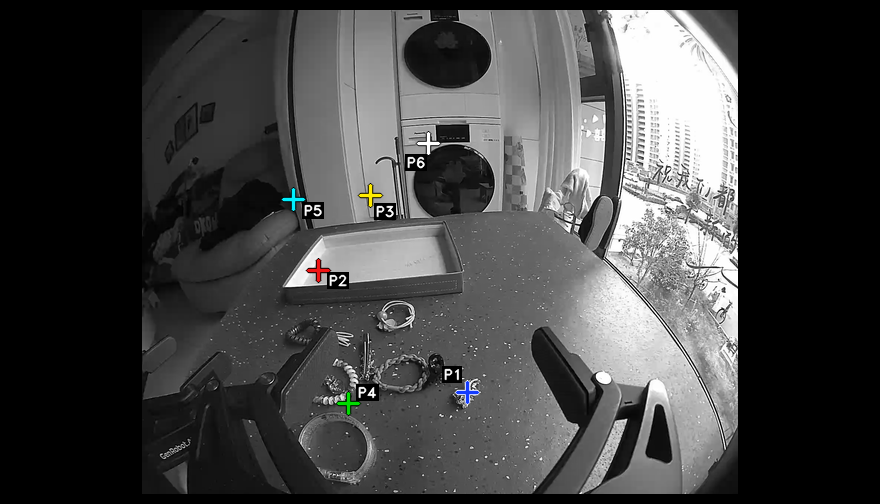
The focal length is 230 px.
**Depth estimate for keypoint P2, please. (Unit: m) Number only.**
0.42

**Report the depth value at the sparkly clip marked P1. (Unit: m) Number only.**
0.19

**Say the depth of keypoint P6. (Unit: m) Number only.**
1.19

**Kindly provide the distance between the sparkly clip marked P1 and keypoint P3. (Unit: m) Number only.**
1.39

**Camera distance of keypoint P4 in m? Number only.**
0.19

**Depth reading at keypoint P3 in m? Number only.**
1.38

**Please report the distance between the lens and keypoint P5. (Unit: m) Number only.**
1.07

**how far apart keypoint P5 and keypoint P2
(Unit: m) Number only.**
0.93

